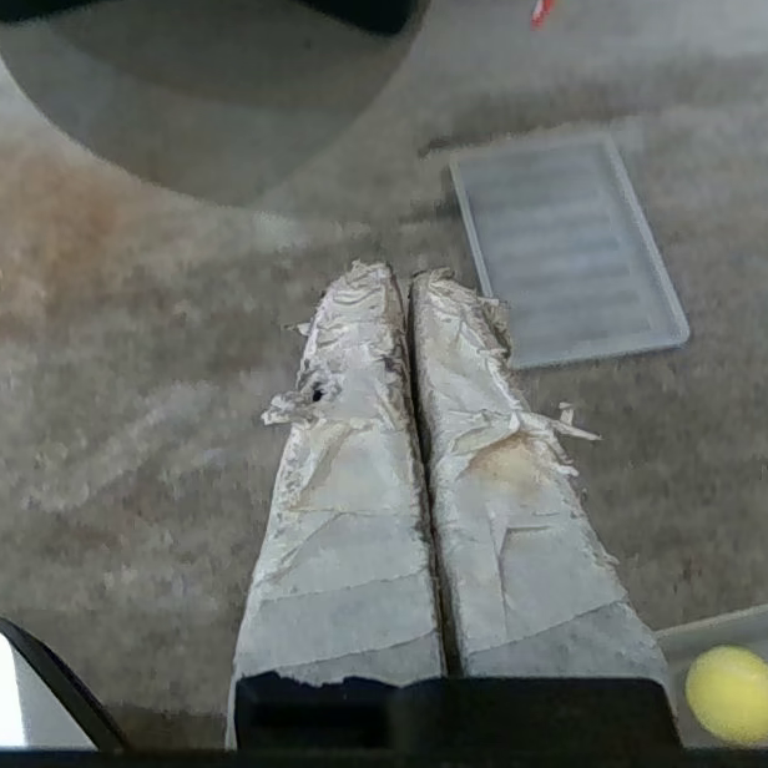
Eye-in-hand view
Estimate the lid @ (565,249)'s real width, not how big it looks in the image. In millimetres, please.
roughly 186 millimetres
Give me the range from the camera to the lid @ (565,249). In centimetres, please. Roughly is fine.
The camera is 82 centimetres from the lid @ (565,249).
